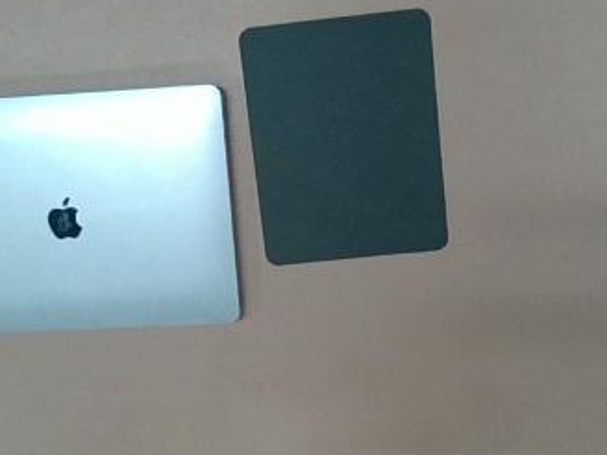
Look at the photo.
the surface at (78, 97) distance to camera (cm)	63.7
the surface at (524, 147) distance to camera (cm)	61.7
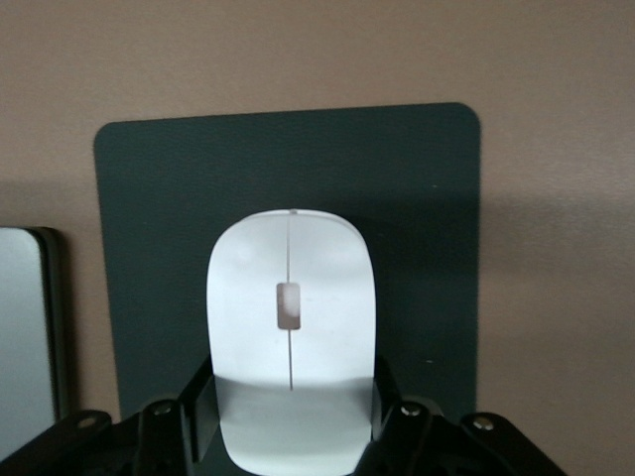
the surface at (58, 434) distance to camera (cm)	10.1
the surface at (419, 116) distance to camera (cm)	15.3
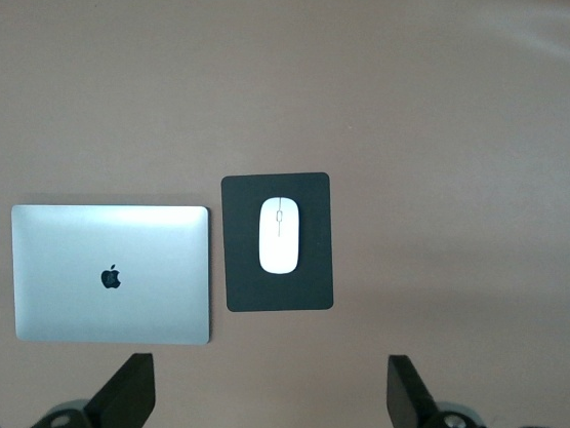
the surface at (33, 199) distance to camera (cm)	61.9
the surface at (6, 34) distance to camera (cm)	61.3
